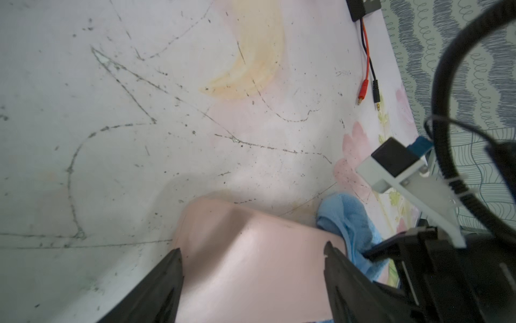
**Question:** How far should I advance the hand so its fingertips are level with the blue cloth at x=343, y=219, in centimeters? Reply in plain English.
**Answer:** The forward distance from the fingertips along the approach axis to the blue cloth at x=343, y=219 is 8.1 centimeters.

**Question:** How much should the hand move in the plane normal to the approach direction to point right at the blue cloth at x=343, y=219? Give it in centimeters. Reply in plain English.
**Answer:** In the gripper's frame, pointing the fingers straight at the blue cloth at x=343, y=219 calls for a shift of 9.4 centimeters right and 5.3 centimeters down.

